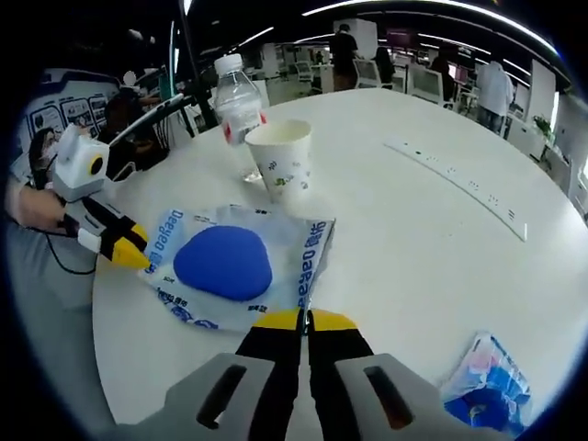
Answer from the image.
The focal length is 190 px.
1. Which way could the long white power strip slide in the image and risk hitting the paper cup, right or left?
Left.
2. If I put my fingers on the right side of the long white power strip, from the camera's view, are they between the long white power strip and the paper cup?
No.
